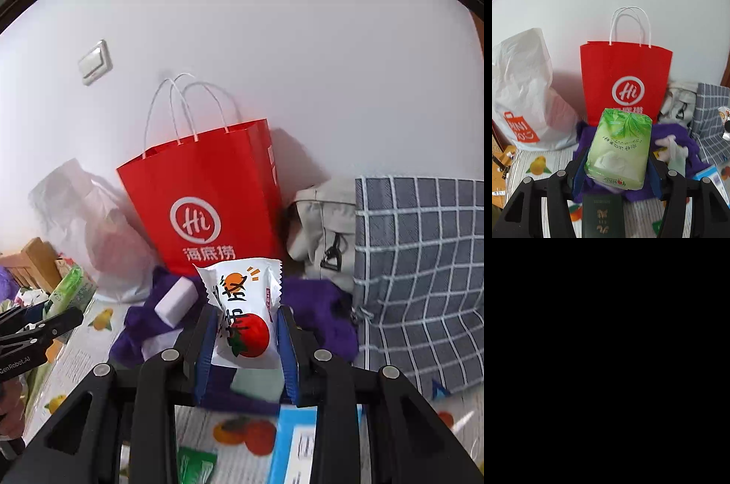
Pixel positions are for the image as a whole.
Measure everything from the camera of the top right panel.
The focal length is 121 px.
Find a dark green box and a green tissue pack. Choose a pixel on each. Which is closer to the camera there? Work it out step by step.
Dark green box: pixel (603, 216), depth ≈ 16.4 cm
Green tissue pack: pixel (619, 151), depth ≈ 10.1 cm
Comparison: 10.1 < 16.4
Answer: green tissue pack
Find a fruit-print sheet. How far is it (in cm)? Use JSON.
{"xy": [544, 165], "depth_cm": 28.3}
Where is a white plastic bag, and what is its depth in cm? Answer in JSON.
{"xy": [520, 92], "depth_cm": 17.0}
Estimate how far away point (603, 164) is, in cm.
9.4
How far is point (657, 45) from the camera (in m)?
0.339
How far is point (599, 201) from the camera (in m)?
0.188
